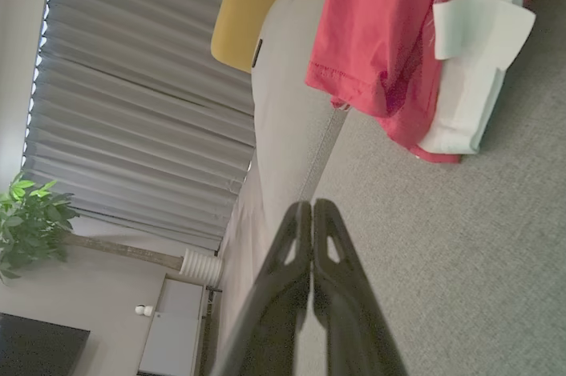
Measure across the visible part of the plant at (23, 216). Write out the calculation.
Actual size ≈ 68.7 cm
Opposite edges: (11, 182), (40, 260)
Size in pixels = √((40 − 11)² + (260 − 182)²) = 83 px
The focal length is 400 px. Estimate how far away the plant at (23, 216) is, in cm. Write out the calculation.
Depth = focal length × actual size ÷ size in pixels = 400 × 68.7 ÷ 83 = 331.1 cm
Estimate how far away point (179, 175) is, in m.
4.015
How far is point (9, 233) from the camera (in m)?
3.002
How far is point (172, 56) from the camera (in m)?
3.563
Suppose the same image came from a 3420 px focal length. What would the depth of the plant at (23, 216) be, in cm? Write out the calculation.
Depth = focal length × actual size ÷ size in pixels = 3420 × 68.7 ÷ 83 = 2830.8 cm
